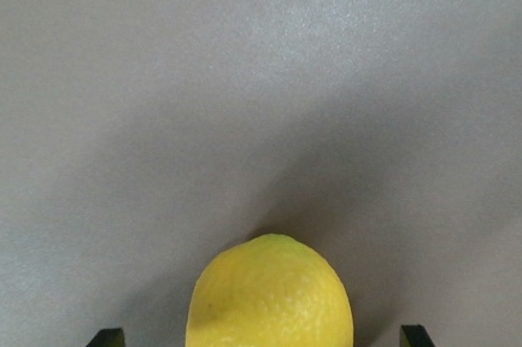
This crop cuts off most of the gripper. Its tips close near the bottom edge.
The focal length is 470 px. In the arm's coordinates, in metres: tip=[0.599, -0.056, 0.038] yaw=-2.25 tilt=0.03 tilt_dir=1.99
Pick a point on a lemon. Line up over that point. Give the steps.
Lemon: pixel (268, 342)
Going straight down, the gripper lands at: (263, 333)
Offset right in the image ~ 0.002 m
Offset up in the image ~ 0.003 m
Image right, in the arm's axes = (cos(yaw), sin(yaw)) = (cos(-2.25), sin(-2.25)) = (-0.628, -0.778)
Image up, in the arm's axes = (-sin(yaw), cos(yaw)) = (0.778, -0.628)
Move = offset right * image right + offset up * image up = 0.002 * (-0.628, -0.778) + 0.003 * (0.778, -0.628) = (0.001, -0.003) m
Target = tip + move = (0.599, -0.056) + (0.001, -0.003) = (0.600, -0.059) m
Distance to move = sqrt(0.001**2 + (-0.003)**2) = 0.003 m
Lined up already (within 0.02 m)? 0.003 < 0.02, so yes
